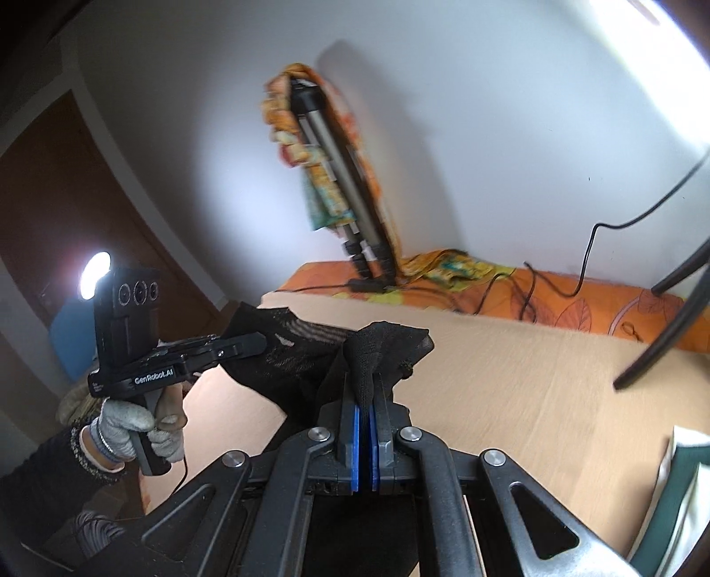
### what is distance of the surface at (436, 140) to the camera
A. 52.4cm
B. 13.3cm
C. 26.4cm
C. 26.4cm

### How long would a straight line from the surface at (281, 152) to the surface at (488, 472) be?
A. 36.8cm
B. 65.9cm
C. 118.0cm
A. 36.8cm

### what depth is the surface at (281, 152) at
A. 30.2cm
B. 45.1cm
A. 30.2cm

